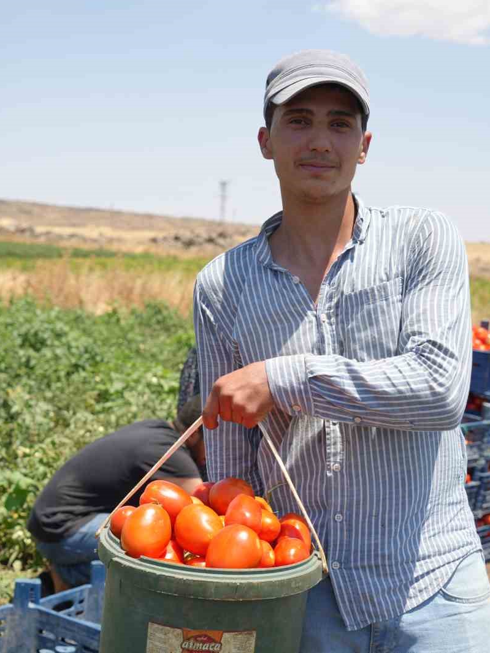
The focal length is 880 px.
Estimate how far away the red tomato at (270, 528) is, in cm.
180.5
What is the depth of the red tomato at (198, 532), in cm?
177.7
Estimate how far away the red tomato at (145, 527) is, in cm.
172.9
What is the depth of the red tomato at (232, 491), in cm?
193.7
